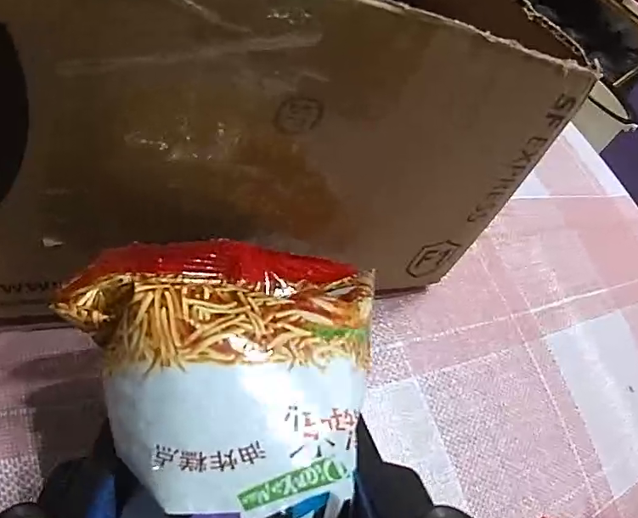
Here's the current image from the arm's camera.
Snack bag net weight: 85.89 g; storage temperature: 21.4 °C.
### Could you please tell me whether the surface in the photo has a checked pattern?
Yes, the surface has a checked pattern.

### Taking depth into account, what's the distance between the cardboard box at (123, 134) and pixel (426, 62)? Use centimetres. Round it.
It's about 6 cm.

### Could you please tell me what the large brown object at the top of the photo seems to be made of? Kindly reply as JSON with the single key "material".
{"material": "cardboard"}

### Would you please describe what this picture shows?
A snack bag with a red top and a picture of noodle-like strands is held by a dark gripper in front of a brown cardboard box, on a pink and white checked cloth.

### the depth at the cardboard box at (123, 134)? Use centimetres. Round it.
Estimated at 10 cm.

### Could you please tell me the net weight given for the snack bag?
85.89 g

